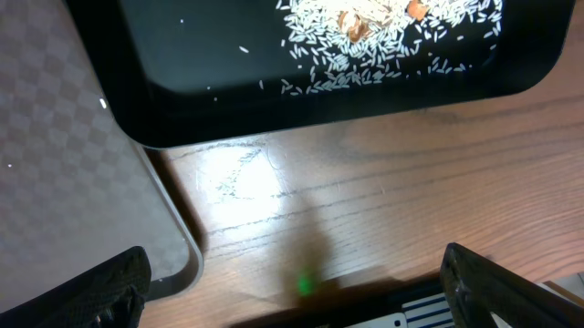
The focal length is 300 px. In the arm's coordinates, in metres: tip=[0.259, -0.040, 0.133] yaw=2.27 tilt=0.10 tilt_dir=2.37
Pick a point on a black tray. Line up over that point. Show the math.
Black tray: pixel (171, 115)
Going straight down, the gripper lands at: (271, 130)
Error right in the image ≈ -0.072 m
Error up in the image ≈ 0.015 m
Image right, in the arm's axes = (cos(yaw), sin(yaw)) = (cos(2.27), sin(2.27)) = (-0.644, 0.765)
Image up, in the arm's axes = (-sin(yaw), cos(yaw)) = (-0.765, -0.644)
Move = error right × image right + error up × image up = -0.072 × (-0.644, 0.765) + 0.015 × (-0.765, -0.644) = (0.035, -0.065) m
Goal = tip + move = (0.259, -0.040) + (0.035, -0.065) = (0.294, -0.105) m
Length of the move = √(0.035² + (-0.065)²) = 0.074 m
Lined up already (within 0.02 m)? 0.074 ≥ 0.02, so no
